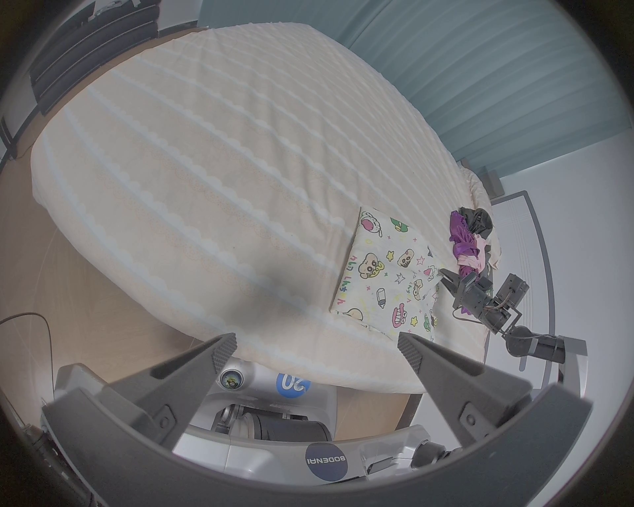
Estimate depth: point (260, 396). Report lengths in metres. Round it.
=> 0.31 metres
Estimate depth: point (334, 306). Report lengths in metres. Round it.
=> 0.25 metres
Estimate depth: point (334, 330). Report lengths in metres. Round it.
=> 0.26 metres
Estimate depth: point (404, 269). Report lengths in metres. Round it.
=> 0.33 metres
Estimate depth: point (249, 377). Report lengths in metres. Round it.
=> 0.31 metres
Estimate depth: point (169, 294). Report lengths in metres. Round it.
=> 0.17 metres
